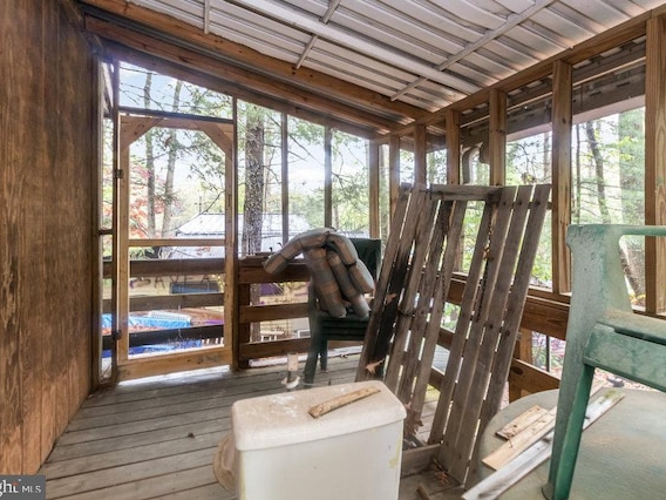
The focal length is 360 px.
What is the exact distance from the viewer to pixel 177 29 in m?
2.56

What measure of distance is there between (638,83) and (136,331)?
13.4ft

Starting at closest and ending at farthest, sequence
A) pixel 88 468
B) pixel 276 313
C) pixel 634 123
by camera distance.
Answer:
pixel 88 468 → pixel 634 123 → pixel 276 313

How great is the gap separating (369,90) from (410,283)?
1711 mm

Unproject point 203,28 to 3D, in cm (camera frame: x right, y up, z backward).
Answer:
(-91, 156, -257)

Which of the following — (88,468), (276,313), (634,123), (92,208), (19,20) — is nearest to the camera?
(19,20)

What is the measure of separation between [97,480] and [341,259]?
5.95ft

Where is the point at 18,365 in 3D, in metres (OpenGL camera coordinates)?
(-1.43, -0.53, -1.68)

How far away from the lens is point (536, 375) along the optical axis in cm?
214

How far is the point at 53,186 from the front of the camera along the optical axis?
6.88ft

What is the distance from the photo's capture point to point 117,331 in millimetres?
2966

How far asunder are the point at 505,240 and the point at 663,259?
2.07 feet

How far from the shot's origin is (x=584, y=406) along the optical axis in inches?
25.2

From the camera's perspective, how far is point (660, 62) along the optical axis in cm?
150

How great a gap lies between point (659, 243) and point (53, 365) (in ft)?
10.3

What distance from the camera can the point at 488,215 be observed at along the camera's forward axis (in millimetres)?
2034

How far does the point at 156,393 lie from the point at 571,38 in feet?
11.8

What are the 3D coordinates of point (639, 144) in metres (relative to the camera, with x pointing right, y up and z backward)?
(1.95, 0.67, -2.26)

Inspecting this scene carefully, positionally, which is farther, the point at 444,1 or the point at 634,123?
the point at 634,123

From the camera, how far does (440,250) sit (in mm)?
2152

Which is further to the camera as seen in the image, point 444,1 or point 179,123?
point 179,123

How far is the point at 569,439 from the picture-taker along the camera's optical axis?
2.17 ft

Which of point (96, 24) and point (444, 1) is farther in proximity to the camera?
point (96, 24)
